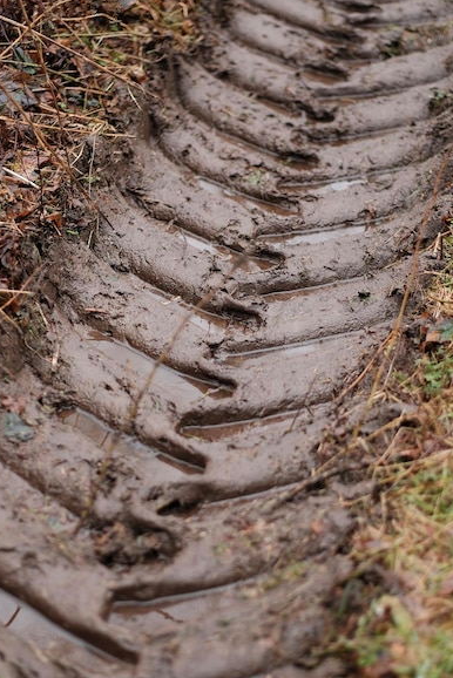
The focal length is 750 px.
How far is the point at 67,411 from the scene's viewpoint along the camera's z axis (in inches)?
134

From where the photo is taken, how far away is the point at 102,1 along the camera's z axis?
4.75m

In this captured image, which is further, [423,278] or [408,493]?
[423,278]

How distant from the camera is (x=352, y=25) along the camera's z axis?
540 centimetres

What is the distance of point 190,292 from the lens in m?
3.87

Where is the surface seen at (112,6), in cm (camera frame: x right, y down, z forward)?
(-72, -209, 476)

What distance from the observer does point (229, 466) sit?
3194 mm

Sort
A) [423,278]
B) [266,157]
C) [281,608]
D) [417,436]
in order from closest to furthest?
[281,608], [417,436], [423,278], [266,157]

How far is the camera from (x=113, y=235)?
4.02 meters

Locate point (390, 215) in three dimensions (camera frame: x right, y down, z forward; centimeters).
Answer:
(93, -70, 427)

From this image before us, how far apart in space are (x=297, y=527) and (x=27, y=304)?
1.61 metres

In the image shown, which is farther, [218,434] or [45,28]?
[45,28]

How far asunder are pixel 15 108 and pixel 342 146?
6.38 ft

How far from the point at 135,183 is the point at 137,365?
47.8 inches

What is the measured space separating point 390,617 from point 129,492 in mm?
1135

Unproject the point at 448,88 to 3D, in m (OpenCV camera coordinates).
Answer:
(1.44, -1.63, 4.89)

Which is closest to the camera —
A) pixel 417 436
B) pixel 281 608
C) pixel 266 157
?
pixel 281 608

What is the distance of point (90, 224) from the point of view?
397 centimetres

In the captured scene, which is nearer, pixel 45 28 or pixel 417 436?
pixel 417 436

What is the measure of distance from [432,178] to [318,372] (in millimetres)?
1541

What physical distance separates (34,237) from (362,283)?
5.50 ft

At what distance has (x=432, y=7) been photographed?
219 inches

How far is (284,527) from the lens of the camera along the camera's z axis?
9.72ft
